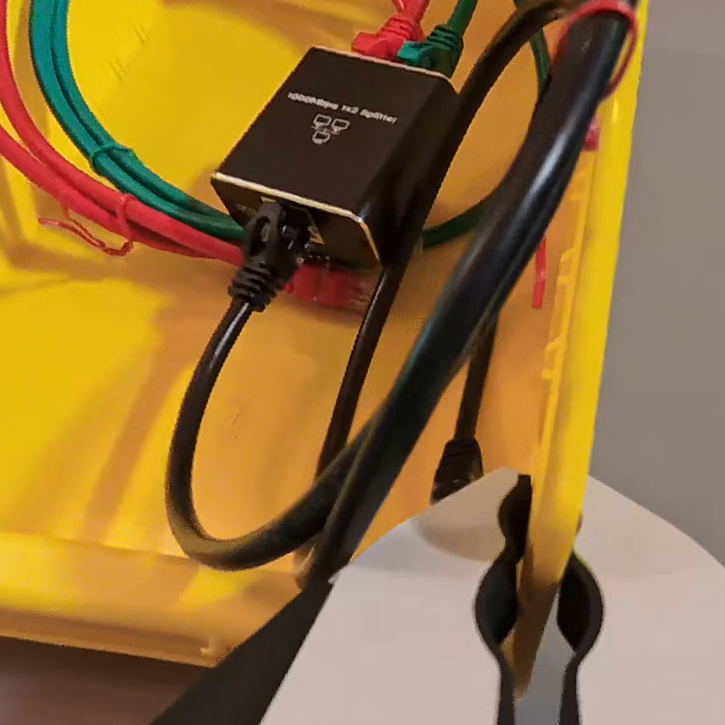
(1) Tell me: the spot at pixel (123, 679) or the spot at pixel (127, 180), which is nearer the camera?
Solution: spot at pixel (123, 679)
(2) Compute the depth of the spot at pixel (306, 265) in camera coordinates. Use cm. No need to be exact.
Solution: 23
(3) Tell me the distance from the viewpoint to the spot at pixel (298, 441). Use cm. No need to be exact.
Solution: 21
